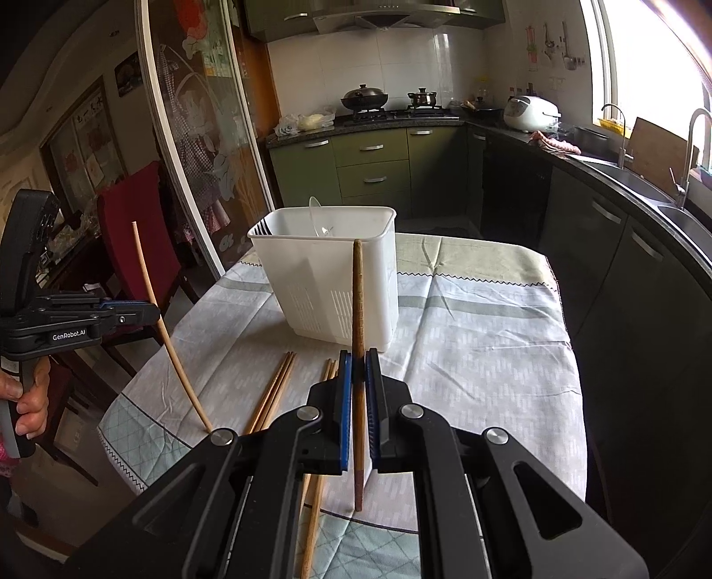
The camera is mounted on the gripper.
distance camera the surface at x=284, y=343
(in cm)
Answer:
35.4 centimeters
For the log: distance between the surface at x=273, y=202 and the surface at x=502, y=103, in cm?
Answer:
179.1 centimeters
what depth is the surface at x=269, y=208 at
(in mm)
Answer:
1592 millimeters
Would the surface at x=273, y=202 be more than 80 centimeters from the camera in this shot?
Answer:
Yes
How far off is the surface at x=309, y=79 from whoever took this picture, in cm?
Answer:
159.9 centimeters
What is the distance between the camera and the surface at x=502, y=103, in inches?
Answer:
55.3 inches
